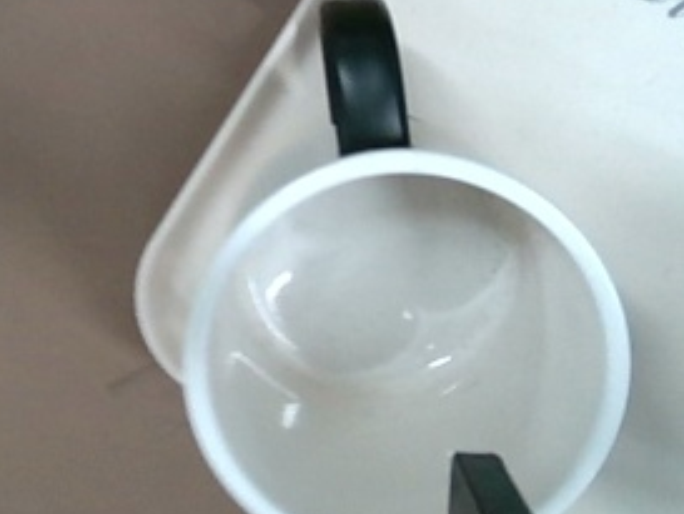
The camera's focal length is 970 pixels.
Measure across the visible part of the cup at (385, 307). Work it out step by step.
Real size ≈ 9.3 cm
Edges: (208, 460), (525, 187)
Size in the image = √((525 − 208)² + (460 − 187)²) = 418 px
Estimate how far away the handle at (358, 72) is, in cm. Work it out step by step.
Real size ≈ 1.7 cm
Edges: (325, 77), (400, 68)
Size in the image = √((400 − 325)² + (77 − 68)²) = 76 px
Depth = focal length × real size ÷ size in the image = 970 × 1.7 ÷ 76 = 21.7 cm
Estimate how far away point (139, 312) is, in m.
0.29
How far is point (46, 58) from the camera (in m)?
0.29
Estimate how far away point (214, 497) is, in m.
0.31
